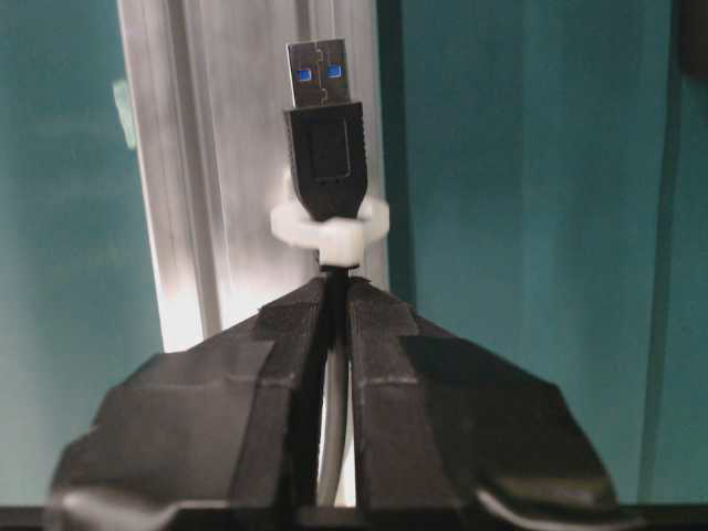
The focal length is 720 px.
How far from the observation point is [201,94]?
172 mm

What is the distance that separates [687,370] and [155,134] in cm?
17.5

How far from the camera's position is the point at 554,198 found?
8.27 inches

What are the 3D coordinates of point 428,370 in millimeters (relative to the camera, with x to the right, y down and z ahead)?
(10, 12, 89)

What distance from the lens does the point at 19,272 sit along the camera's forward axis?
0.673 feet

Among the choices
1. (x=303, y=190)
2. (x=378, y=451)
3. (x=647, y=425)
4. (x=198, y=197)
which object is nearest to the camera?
(x=378, y=451)

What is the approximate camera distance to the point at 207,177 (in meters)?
0.179

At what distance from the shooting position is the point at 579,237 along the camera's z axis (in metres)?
0.214

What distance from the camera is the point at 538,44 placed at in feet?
0.650

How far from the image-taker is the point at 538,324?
22.0 centimetres

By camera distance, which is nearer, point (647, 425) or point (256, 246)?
point (256, 246)

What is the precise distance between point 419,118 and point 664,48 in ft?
0.235

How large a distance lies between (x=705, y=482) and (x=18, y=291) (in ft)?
0.737

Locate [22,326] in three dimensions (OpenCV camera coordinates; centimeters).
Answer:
(-9.5, 1.5, 20.9)

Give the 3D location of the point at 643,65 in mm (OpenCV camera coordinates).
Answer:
(83, -59, 202)

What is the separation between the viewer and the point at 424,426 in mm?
76

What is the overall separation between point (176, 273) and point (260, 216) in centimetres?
2.7

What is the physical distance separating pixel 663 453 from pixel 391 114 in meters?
0.141

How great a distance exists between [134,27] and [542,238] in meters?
0.126

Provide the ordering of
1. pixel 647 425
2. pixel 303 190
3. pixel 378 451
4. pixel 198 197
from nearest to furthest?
pixel 378 451
pixel 303 190
pixel 198 197
pixel 647 425

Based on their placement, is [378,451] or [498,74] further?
[498,74]

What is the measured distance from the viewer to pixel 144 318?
211 millimetres

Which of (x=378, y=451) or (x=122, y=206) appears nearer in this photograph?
(x=378, y=451)
